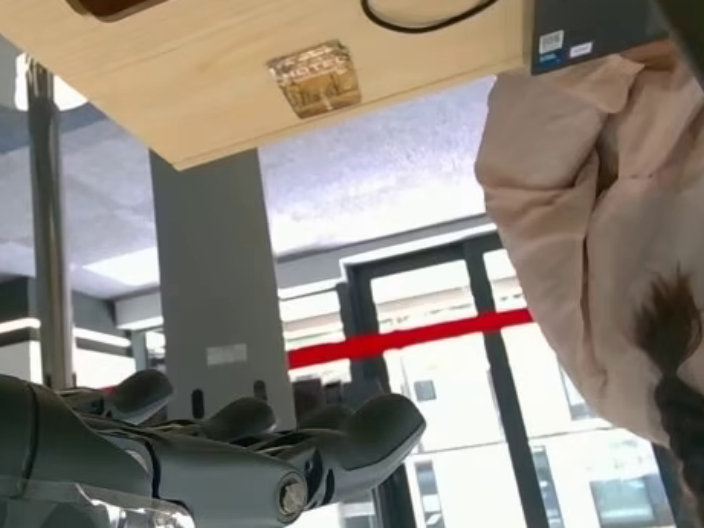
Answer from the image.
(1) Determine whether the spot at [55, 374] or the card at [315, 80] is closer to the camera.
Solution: the card at [315, 80]
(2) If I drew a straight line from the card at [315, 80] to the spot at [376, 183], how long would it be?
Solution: 2.23 m
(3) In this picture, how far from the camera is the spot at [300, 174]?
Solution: 2.50 m
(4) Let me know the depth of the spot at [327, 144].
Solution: 2.30 m
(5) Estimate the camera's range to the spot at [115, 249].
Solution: 2.86 m
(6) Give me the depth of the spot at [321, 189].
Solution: 2.67 m
